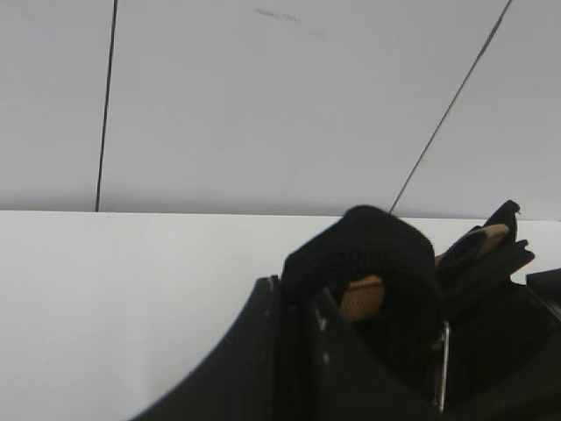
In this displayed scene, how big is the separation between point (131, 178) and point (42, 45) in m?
0.148

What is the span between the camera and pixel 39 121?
379 mm

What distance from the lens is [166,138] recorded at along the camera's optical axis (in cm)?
42.2

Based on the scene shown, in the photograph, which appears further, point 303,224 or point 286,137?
point 303,224

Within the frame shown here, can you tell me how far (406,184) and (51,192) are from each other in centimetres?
40.4

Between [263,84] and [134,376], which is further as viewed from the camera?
[263,84]

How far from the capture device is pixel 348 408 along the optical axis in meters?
0.064

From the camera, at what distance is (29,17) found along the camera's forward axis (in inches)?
12.78

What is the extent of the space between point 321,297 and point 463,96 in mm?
436

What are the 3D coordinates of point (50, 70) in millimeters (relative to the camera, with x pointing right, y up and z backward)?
(-187, 102, -353)

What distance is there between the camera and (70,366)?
12.24 inches

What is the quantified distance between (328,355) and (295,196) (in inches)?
17.31

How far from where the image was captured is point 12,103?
1.190 feet

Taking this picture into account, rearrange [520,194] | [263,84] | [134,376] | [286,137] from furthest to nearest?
[520,194], [286,137], [263,84], [134,376]

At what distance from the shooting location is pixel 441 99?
47.0 cm

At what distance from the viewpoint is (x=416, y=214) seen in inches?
23.36

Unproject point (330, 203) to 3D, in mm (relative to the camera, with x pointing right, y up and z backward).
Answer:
(62, -9, -541)
